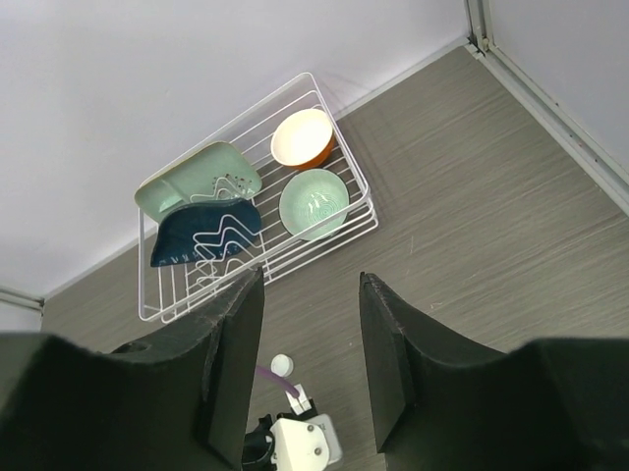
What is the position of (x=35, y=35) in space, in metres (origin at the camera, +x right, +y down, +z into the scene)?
(-0.394, -0.281, 0.537)

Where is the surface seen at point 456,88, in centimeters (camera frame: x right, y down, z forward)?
(23.7, -24.7, 64.4)

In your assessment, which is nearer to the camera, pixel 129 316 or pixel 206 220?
pixel 206 220

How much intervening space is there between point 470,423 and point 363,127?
69.1cm

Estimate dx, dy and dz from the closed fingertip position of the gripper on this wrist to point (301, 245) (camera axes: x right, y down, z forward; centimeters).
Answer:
(-2.1, 0.0, 48.3)

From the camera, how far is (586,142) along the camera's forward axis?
510 mm

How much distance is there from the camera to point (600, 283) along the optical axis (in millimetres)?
432

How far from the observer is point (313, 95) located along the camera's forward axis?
0.701 metres

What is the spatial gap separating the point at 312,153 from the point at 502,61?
1.173 ft

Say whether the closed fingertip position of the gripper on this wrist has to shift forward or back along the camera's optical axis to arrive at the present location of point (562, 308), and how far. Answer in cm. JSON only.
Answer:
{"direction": "forward", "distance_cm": 28.9}

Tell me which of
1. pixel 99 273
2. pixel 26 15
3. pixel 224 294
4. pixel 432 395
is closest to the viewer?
pixel 432 395

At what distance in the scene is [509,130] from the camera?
56.7 cm

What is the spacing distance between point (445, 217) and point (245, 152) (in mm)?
410

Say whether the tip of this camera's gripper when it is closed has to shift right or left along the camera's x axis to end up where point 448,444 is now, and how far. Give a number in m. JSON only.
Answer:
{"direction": "right", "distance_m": 0.024}

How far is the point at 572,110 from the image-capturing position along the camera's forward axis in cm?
53.4

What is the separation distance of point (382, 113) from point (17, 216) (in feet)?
2.463

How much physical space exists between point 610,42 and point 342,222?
14.29 inches

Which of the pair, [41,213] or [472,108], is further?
[41,213]

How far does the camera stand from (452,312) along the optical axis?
49.2 centimetres

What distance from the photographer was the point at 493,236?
1.674 feet

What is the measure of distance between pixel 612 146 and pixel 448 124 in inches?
8.77

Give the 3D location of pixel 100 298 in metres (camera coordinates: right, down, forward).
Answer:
(-0.476, 0.141, 0.844)

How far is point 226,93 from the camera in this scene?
0.678 m

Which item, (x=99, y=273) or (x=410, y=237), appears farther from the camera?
(x=99, y=273)

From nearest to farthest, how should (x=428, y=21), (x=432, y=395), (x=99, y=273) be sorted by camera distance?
(x=432, y=395)
(x=428, y=21)
(x=99, y=273)

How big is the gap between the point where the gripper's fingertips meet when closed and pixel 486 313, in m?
0.397

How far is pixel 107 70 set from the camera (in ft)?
1.954
